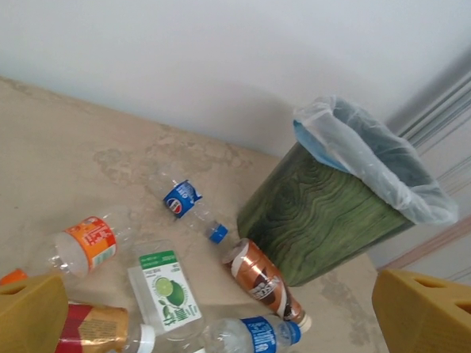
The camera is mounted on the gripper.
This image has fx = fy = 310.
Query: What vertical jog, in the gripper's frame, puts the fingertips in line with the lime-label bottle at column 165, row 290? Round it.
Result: down by 22 cm
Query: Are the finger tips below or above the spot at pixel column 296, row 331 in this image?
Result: above
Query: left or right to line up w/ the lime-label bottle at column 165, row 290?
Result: left
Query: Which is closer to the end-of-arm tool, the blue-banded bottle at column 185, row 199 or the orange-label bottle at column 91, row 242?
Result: the orange-label bottle
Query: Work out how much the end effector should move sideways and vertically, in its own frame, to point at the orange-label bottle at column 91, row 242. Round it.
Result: left by 14 cm; down by 15 cm
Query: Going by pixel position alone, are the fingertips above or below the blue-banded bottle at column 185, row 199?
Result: below
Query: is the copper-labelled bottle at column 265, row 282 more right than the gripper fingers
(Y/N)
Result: Y
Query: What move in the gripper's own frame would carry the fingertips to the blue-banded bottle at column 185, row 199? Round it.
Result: left by 5 cm; down by 18 cm; forward by 35 cm
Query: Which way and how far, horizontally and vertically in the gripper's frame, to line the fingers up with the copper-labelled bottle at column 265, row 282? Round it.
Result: right by 7 cm; down by 27 cm
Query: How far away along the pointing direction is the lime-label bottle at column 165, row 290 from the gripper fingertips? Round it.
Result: 20 cm
